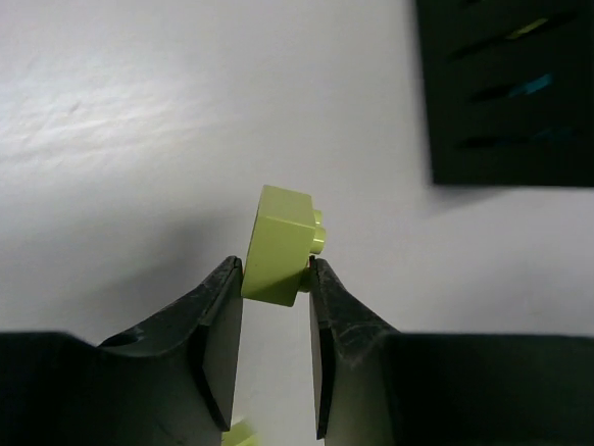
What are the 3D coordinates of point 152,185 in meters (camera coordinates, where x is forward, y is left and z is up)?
(0.231, 0.084, 0.022)

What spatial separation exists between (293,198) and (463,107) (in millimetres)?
196

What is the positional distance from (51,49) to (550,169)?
0.944ft

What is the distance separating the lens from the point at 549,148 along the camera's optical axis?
0.240 metres

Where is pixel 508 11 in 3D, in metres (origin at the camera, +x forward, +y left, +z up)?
(0.239, -0.127, 0.127)

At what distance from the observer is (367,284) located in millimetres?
315

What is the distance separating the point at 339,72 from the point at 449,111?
0.086 m

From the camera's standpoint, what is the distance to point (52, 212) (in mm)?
208

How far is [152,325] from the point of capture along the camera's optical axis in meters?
0.084

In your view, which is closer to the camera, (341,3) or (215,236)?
(215,236)

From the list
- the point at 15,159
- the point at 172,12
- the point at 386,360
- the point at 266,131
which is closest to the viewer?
the point at 386,360

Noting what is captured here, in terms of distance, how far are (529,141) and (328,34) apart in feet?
0.491

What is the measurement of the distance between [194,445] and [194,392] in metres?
0.014

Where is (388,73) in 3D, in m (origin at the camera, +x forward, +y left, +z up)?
(0.305, -0.070, 0.114)

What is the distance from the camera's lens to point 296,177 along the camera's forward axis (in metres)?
0.276

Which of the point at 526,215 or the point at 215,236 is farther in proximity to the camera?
the point at 526,215

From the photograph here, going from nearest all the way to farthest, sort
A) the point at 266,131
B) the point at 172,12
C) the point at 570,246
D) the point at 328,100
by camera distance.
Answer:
the point at 172,12, the point at 266,131, the point at 328,100, the point at 570,246

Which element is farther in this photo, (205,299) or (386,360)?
(205,299)

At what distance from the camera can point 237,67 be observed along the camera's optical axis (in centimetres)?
24.8

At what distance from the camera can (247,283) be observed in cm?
13.7

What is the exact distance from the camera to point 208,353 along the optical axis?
8.2cm

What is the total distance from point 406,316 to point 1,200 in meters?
0.293

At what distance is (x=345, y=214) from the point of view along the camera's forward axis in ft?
0.978
